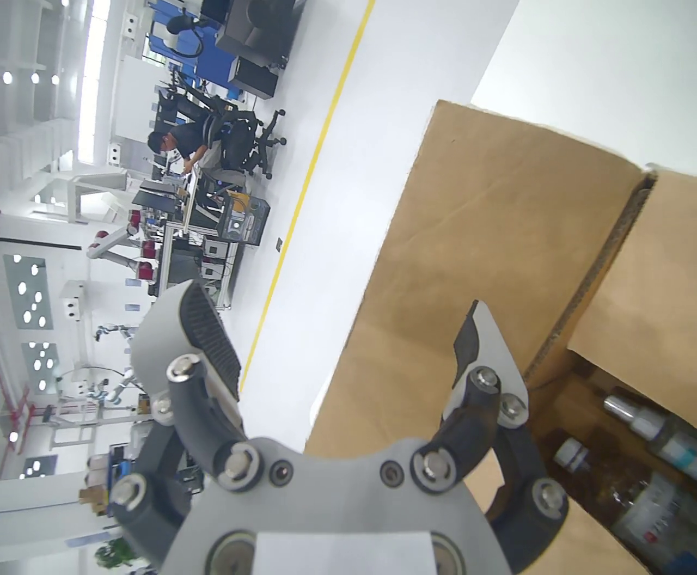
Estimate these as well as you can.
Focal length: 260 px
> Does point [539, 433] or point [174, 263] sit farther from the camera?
Point [174, 263]
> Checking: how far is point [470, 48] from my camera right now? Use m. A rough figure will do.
1.0m
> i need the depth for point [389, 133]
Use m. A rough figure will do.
1.4m
